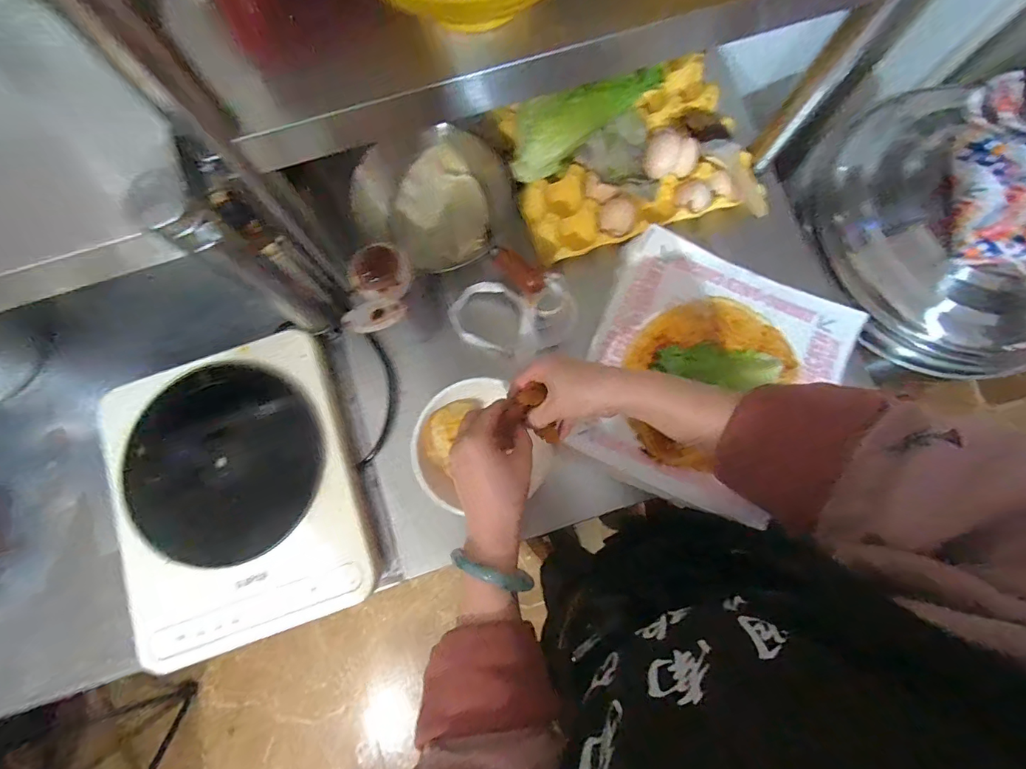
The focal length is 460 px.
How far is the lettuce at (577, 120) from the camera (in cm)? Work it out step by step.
Edge pixels: (513, 131), (661, 85)
Actual span ≈ 18.0 cm
Span in the image = √((661 - 513)² + (131 - 85)²) = 155 px
Distance = focal length · actual span / span in the image = 460 · 18.0 / 155 = 53.4 cm
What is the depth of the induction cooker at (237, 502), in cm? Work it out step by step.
Edge pixels: (192, 361), (270, 637)
Actual span ≈ 31.0 cm
Span in the image = √((270 - 192)² + (637 - 361)²) = 287 px
Distance = focal length · actual span / span in the image = 460 · 31.0 / 287 = 49.7 cm
